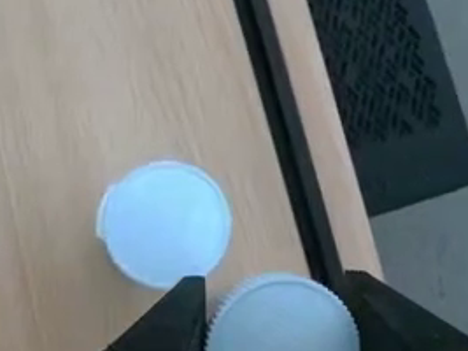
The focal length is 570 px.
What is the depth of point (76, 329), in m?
0.167
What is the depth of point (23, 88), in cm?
17.0
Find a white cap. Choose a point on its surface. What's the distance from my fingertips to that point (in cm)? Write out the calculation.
Where the fingertips would meet: pixel (267, 300), depth ~ 10.9 cm
White cap: pixel (163, 216), depth ~ 11.3 cm
Forward = object depth - fingertip depth = 11.3 - 10.9 = 0.4 cm
Right of the fingertips ~ -2.0 cm
Down from the fingertips ~ -1.6 cm
Distance = sqrt(forward**2 + right**2 + down**2) = sqrt(0.4**2 + (-2.0)**2 + (-1.6)**2) = 2.6 cm
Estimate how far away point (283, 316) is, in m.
0.091
